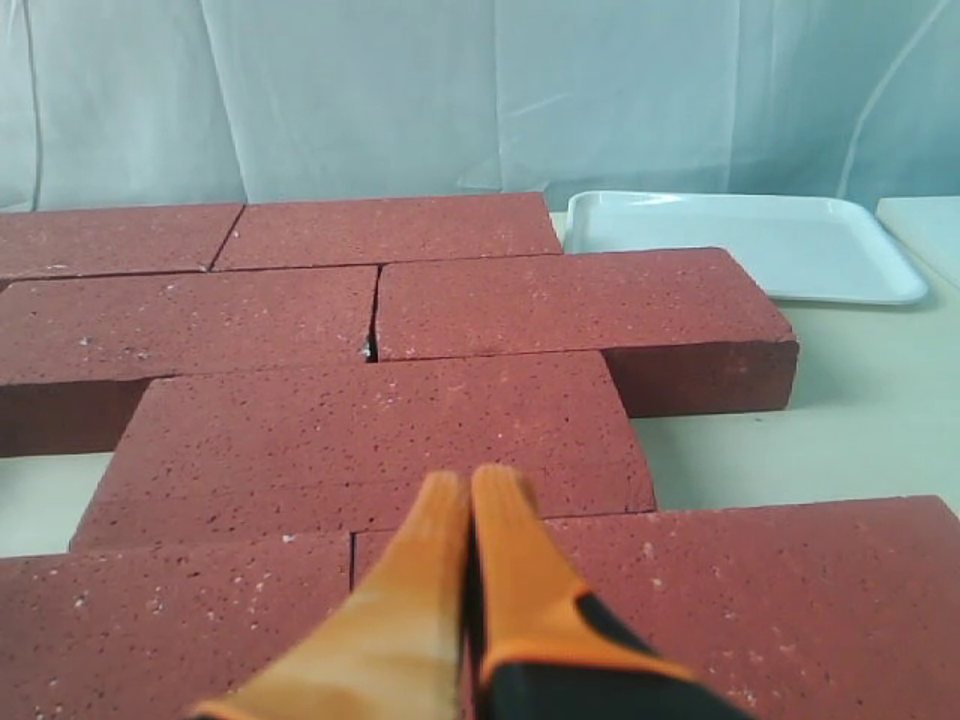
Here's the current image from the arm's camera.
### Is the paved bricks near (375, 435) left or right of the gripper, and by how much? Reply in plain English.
Lining my fingers up with the paved bricks near (375, 435) takes a sideways move of 0.044 m to the left.

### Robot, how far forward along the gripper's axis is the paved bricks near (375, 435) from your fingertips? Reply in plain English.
Along where the gripper points, the separation between its tips and the paved bricks near (375, 435) is 0.203 m.

